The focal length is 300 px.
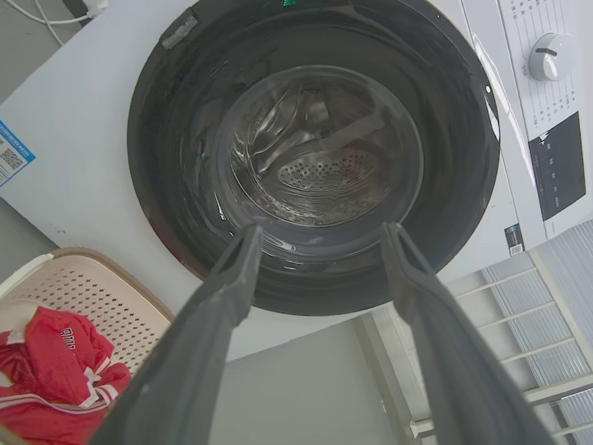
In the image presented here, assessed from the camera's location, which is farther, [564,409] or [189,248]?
[564,409]

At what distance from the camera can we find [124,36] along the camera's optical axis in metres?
0.361

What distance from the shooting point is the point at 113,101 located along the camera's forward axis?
1.329ft

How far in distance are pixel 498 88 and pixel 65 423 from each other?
2.307 feet

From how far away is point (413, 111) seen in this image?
370 millimetres

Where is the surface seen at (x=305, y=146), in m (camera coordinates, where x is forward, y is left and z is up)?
(0.469, -0.013, 0.118)

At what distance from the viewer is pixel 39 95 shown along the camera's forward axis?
1.342ft

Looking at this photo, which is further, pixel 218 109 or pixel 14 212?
pixel 14 212

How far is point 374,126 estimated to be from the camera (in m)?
0.421

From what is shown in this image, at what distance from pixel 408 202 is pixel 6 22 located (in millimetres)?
932

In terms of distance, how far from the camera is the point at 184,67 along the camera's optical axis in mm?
347

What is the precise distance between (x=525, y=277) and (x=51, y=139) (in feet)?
6.839

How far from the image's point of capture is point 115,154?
44.6cm

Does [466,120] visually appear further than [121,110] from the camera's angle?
No

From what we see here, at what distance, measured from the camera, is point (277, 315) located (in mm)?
611

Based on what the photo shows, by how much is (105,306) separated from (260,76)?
1.460ft

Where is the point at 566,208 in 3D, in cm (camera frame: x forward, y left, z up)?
(45.1, -44.2, 2.2)

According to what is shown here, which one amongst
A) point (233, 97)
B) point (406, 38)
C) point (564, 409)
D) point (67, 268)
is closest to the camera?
point (406, 38)

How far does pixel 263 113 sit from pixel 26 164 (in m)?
0.354

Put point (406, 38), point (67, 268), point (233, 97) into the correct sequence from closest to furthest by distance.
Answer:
1. point (406, 38)
2. point (233, 97)
3. point (67, 268)

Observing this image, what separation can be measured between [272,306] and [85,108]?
396 millimetres

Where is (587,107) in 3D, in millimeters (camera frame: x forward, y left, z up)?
(383, -417, 165)

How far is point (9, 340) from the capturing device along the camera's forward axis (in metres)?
0.426
